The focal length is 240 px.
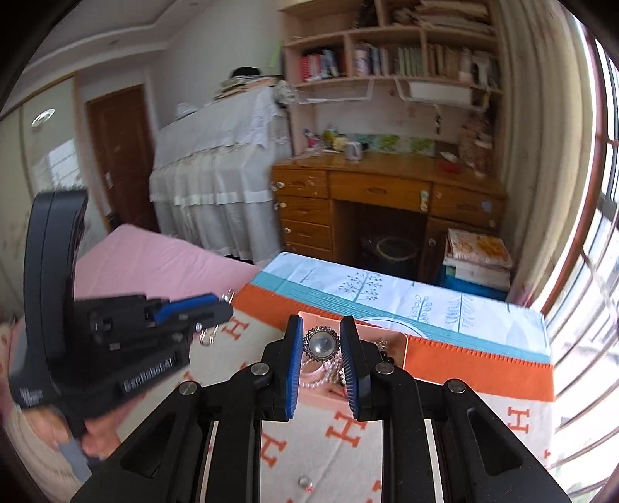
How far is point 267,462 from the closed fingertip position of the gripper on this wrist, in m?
0.251

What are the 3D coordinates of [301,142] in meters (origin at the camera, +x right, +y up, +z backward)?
(-0.117, 0.794, -1.384)

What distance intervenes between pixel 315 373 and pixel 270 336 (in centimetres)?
12.4

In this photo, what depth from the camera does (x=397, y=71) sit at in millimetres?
879

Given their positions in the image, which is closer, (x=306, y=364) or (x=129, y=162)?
(x=306, y=364)

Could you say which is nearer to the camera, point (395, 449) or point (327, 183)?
point (395, 449)

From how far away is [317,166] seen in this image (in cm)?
109.8

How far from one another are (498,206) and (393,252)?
0.657 metres

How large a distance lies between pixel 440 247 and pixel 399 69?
3.112 feet

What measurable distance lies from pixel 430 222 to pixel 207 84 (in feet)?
7.159

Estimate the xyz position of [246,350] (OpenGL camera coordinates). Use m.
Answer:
(-0.128, -0.149, -0.380)

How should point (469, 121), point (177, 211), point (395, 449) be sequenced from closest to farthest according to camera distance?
1. point (395, 449)
2. point (469, 121)
3. point (177, 211)

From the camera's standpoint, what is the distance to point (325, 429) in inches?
10.34

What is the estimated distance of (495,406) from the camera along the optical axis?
0.232 meters

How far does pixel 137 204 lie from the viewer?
7.996 feet

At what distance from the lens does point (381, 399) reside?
0.068 metres

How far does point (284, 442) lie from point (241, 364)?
0.505ft

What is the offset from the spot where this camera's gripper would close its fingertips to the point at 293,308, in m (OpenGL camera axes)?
(-0.053, -0.047, -0.325)

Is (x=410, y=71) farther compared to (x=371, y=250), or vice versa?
(x=371, y=250)

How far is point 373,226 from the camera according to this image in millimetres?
1497

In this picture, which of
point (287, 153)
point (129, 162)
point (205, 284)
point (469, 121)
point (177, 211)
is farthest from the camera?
point (129, 162)

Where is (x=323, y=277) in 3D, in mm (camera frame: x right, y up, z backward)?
(7, -27, -523)

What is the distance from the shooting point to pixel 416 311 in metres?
0.416

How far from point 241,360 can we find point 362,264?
3.951 feet

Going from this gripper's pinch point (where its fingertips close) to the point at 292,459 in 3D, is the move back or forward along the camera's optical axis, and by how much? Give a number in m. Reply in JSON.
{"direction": "forward", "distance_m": 0.099}

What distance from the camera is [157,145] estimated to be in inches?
68.57

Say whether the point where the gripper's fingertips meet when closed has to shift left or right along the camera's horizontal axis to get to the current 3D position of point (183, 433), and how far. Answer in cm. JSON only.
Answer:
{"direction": "left", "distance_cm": 3.9}
